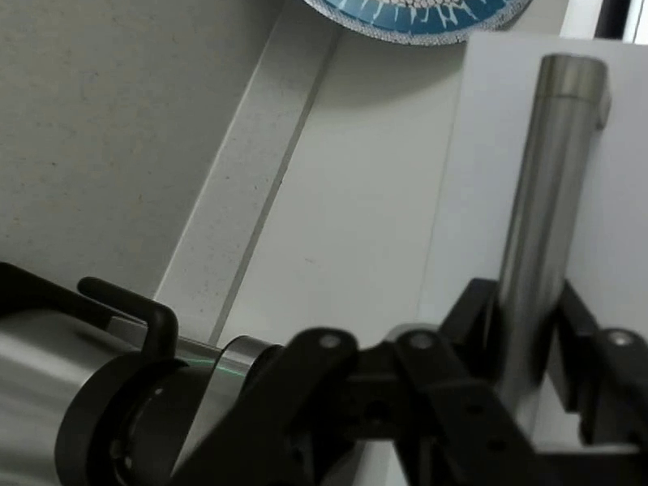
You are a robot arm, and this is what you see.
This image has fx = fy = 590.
Q: Give the 3D distance separating the surface at column 227, row 441 and the surface at column 389, row 320. Use cm. Leave out the unit.
A: 67.4
Q: How far is it from the metal bar handle at pixel column 552, row 164 over to the surface at column 200, row 169? Use cm. Leave out the unit.
A: 78.6
Q: Between the surface at column 320, row 177 and the surface at column 422, row 386, which is further from where the shot was taken?
A: surface at column 320, row 177
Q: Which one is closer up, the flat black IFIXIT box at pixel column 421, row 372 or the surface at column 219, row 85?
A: no flat black IFIXIT box visible
